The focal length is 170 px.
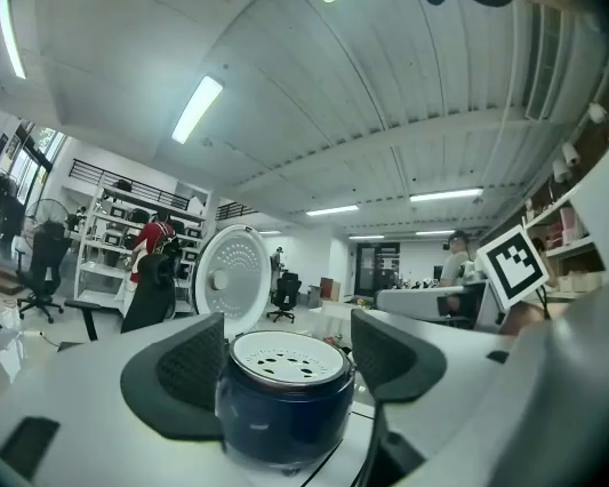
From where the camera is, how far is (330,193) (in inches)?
148.37

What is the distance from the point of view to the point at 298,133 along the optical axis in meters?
2.05

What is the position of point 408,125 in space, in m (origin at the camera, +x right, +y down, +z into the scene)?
(1.263, -1.374, 1.628)

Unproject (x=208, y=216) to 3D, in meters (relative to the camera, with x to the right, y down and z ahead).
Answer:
(-2.040, -0.558, 3.317)

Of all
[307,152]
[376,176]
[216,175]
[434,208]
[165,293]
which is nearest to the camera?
[165,293]

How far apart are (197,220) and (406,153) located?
12.437ft

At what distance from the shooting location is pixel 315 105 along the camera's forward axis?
5.194 ft

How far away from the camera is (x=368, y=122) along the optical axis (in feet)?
5.75

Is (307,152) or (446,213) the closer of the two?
(307,152)

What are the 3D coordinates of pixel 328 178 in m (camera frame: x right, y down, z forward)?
(0.470, -1.233, 3.157)

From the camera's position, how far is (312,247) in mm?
5625

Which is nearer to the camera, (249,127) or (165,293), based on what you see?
(165,293)

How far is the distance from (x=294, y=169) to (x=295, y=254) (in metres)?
3.44

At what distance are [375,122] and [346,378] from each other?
2370 mm

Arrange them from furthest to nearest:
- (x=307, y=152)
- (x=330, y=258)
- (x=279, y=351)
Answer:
(x=330, y=258) > (x=307, y=152) > (x=279, y=351)

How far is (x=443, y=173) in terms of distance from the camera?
2.40m

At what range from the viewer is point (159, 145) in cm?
209.8

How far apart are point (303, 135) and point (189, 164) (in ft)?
7.91

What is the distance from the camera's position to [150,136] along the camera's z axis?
5.934ft

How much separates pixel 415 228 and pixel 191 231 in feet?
19.74

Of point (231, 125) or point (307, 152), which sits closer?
point (231, 125)

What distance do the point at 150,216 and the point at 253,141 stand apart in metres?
2.07

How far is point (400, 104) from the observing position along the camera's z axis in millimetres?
1408
